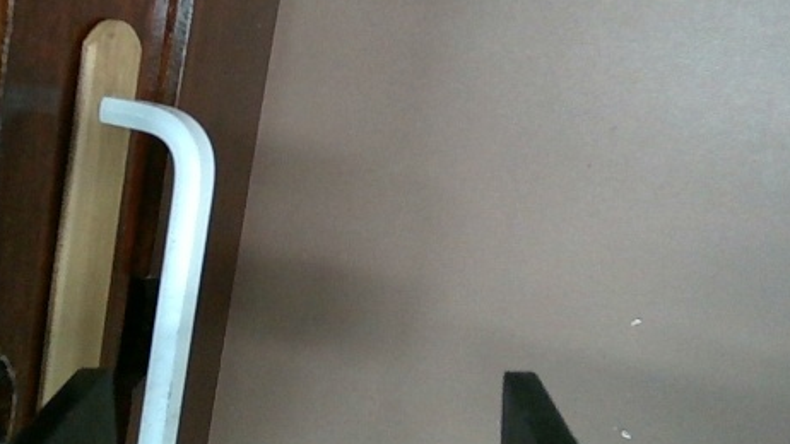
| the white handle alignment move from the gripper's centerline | left by 3.3 centimeters; up by 6.5 centimeters |
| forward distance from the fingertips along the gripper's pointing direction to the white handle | 1.6 centimeters |
